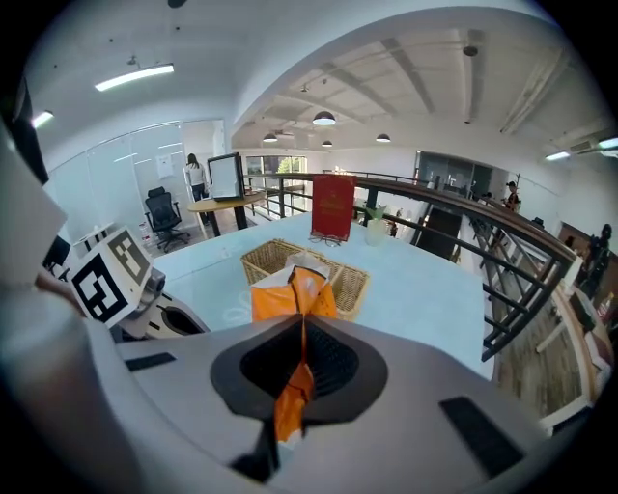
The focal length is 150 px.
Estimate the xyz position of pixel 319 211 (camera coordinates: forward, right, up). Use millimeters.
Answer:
(604, 47, 137)

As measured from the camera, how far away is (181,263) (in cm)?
47.0

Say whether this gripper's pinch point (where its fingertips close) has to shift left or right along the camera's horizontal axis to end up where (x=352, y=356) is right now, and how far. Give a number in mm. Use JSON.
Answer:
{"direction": "right", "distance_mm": 29}

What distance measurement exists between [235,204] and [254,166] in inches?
184.98

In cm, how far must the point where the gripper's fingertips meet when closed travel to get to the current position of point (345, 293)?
26.9

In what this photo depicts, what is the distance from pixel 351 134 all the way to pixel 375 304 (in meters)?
6.696

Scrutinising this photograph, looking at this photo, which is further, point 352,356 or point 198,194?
point 198,194

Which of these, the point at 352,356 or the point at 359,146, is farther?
the point at 359,146

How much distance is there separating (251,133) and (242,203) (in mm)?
4583

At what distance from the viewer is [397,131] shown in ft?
12.704

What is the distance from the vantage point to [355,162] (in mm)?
5529

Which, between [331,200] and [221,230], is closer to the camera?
[331,200]

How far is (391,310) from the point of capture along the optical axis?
0.315 meters

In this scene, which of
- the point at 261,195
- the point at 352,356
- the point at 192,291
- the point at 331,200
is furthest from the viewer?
the point at 261,195

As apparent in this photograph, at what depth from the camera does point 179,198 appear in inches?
95.31

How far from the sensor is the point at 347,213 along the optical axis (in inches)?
21.93

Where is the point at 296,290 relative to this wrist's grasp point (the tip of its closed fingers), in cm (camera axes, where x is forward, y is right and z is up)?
(1.0, -0.2, 1.5)

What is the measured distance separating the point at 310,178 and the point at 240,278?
1.197 m

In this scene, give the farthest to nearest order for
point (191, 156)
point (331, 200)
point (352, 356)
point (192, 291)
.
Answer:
point (191, 156), point (331, 200), point (192, 291), point (352, 356)

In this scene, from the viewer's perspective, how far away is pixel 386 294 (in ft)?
1.175

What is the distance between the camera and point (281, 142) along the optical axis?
4.911 metres

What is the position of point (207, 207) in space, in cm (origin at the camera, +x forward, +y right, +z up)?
(129.6, -102.8, 37.1)

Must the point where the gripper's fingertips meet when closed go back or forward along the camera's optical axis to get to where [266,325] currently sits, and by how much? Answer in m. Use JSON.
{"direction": "back", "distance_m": 0.022}

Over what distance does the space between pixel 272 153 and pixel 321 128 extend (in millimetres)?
2329

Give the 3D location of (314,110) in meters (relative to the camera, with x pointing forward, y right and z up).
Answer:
(3.667, 0.199, 4.248)

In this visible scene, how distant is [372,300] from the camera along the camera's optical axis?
0.346 metres

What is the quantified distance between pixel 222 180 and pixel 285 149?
491.0 cm
